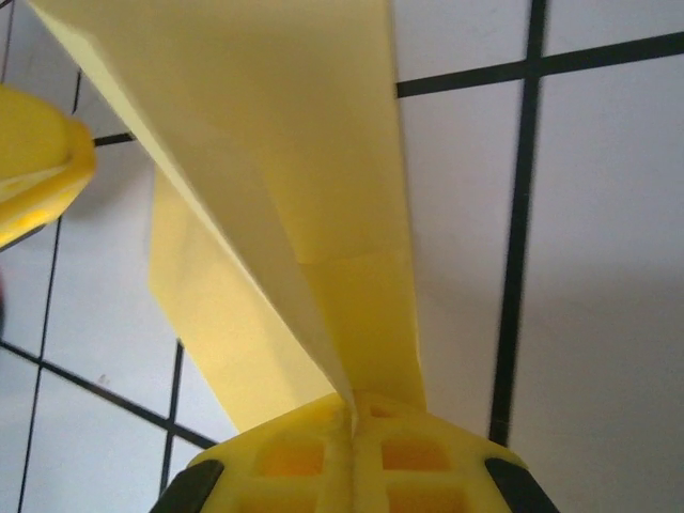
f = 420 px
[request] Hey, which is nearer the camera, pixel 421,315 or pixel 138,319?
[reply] pixel 421,315
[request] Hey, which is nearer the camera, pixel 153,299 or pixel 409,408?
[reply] pixel 409,408
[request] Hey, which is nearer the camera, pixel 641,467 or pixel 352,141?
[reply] pixel 641,467
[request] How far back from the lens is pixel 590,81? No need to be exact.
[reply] Pixel 590,81 sits about 8 cm away.
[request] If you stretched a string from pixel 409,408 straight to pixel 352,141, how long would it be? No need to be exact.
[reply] Best guess: 6 cm.
